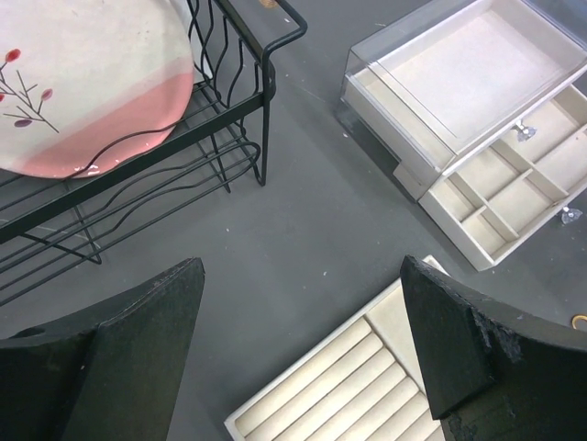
The ridged tray at pixel [368, 386] is at a depth of 30.4 centimetres.
The distance from the camera to the spot at pixel [501, 186] is 38.8 centimetres.
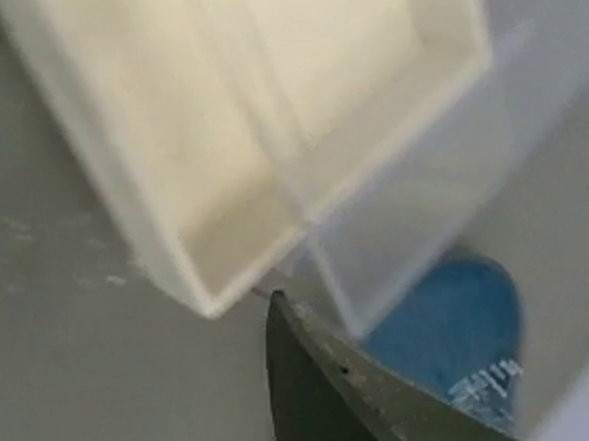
The spot at pixel [564, 332] is at a depth of 55.1 centimetres.
The distance from the camera to the spot at pixel [64, 142] is 26.0 centimetres.
